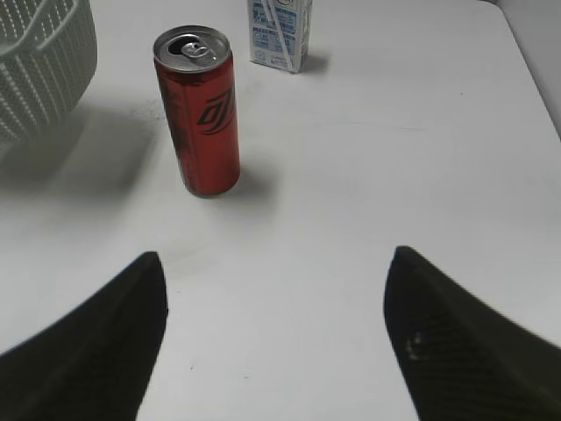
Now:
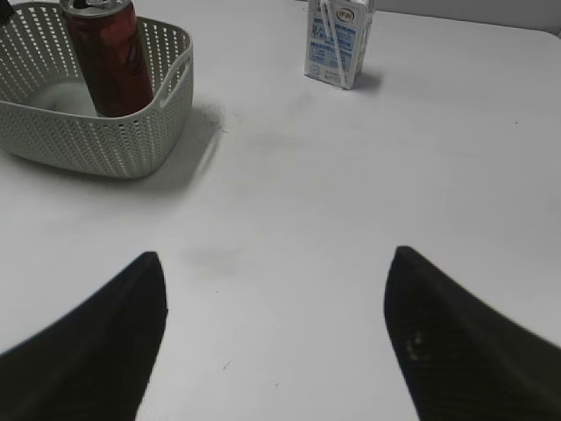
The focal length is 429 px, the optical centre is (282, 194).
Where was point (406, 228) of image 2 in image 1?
[363, 207]
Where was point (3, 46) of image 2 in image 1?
out of view
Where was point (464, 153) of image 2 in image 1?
[413, 128]
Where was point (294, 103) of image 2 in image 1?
[242, 92]
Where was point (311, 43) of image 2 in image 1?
[254, 28]
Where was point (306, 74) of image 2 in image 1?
[252, 60]
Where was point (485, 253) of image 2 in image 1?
[440, 223]
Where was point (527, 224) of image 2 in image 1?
[477, 192]
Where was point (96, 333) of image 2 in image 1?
on the gripper
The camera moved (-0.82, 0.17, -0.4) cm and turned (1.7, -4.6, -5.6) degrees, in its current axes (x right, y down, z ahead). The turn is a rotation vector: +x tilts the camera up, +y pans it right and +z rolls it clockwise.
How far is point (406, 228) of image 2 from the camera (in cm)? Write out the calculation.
Match in image 1: (363, 207)
Lens distortion: small
With the camera's turn undone = (363, 207) rotated by (-1.7, 4.6, 5.6) degrees = (397, 230)
Disparity in x = 397 - 406 = -9 px, too small to triangulate
Depth ≈ 36.1 cm
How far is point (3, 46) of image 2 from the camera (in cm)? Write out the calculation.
Match in image 1: out of view, so can't triangulate
Depth ≈ 42.3 cm
